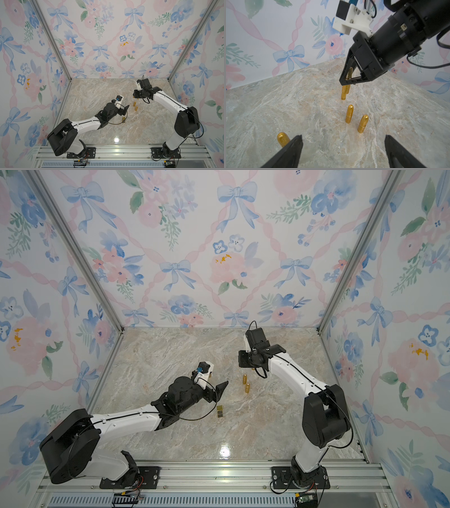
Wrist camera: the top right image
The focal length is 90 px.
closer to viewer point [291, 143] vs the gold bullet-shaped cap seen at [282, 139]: point [291, 143]
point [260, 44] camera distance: 39.7cm
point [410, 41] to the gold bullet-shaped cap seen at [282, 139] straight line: 27.7cm
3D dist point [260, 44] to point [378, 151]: 54.5cm
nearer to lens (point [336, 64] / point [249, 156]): point [249, 156]
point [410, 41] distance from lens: 11.8cm
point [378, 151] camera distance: 24.9cm
